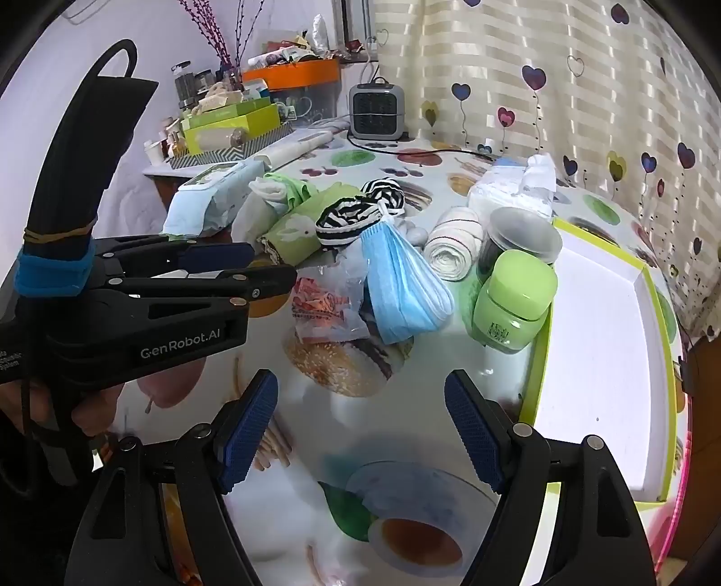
Query: How far apart are the spot at pixel (x=439, y=440) and the spot at pixel (x=296, y=341) in real space, point to point? Give it in m.
Result: 0.126 meters
Query: What depth would a depth sensor at the camera report for the spot at pixel (x=439, y=440)? Give it in m.
Result: 0.153 meters
Query: what's the real distance the spot at pixel (x=586, y=363) to the spot at pixel (x=435, y=105)
Give it in m.
Result: 0.658 meters
Query: Figure out whether the spot at pixel (x=317, y=247) or the spot at pixel (x=296, y=341) is nearer the camera.
Result: The spot at pixel (x=296, y=341)
Query: The spot at pixel (x=483, y=434) is how far from the camera? Give it in m.
Result: 0.074 meters
Query: What distance is the spot at pixel (x=435, y=105) from the camera at? Give it in m.
Result: 0.545 meters
Query: The spot at pixel (x=586, y=363) is how far from the camera? Give it in m.
Result: 0.170 meters
